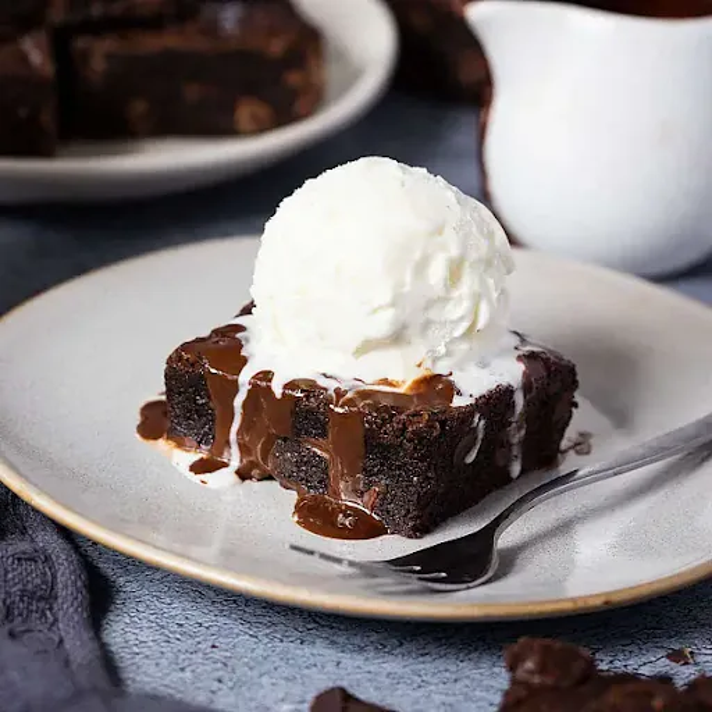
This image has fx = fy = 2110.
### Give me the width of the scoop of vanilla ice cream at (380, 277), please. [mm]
Maybe 55 mm.

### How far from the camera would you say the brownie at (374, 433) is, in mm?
439 mm, roughly.

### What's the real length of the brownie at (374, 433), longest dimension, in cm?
8.4 cm.

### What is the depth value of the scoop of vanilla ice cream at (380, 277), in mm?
Depth: 443 mm.

